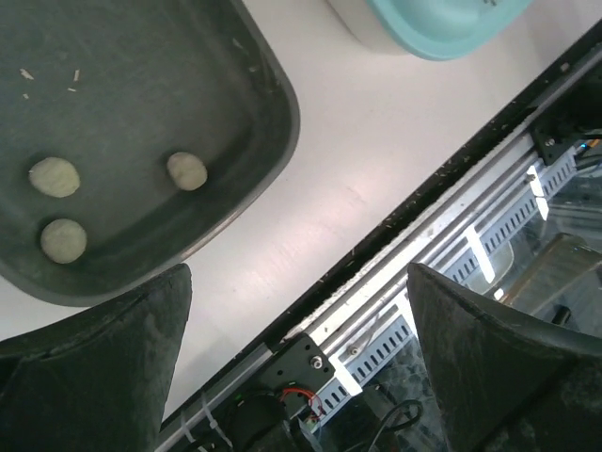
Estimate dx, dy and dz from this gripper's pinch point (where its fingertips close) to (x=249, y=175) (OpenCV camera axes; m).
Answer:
(-0.047, -0.065, 0.185)

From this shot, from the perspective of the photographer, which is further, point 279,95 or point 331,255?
point 331,255

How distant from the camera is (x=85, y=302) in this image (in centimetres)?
26.7

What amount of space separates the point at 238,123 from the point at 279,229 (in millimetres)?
114

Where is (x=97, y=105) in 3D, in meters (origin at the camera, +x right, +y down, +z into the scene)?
(-0.173, -0.101, 0.303)

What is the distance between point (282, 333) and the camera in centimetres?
40.9

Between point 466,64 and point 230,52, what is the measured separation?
0.297 metres

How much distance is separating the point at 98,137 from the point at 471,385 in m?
0.326

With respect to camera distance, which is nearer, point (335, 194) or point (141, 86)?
point (141, 86)

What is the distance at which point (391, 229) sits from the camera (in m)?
0.446

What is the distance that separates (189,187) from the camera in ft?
1.063

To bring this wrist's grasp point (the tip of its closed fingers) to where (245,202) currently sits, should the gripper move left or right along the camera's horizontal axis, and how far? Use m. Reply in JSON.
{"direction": "left", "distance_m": 0.045}

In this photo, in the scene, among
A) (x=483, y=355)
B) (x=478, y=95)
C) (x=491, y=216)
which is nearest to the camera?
(x=483, y=355)

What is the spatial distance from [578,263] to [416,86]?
0.365 m

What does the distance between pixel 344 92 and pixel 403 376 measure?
1.194 ft

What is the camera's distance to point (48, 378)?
0.065 metres

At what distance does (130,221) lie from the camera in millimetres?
326

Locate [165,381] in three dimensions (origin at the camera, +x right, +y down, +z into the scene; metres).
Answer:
(-0.046, 0.051, 0.120)

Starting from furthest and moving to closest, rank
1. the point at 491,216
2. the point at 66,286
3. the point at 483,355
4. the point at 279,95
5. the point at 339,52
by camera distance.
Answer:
the point at 491,216 → the point at 339,52 → the point at 279,95 → the point at 66,286 → the point at 483,355

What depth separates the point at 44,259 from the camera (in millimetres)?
286

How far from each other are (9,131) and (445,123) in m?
0.441

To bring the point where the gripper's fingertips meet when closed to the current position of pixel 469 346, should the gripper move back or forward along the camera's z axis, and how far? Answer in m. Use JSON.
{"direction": "back", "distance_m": 0.055}

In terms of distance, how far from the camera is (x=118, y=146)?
314 mm

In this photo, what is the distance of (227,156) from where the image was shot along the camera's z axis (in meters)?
0.349

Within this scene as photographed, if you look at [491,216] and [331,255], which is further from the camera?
[491,216]

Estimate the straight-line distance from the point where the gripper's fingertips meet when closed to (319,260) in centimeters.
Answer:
26.3

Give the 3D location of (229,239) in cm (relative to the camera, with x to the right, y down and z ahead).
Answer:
(-7.5, 1.3, 36.7)
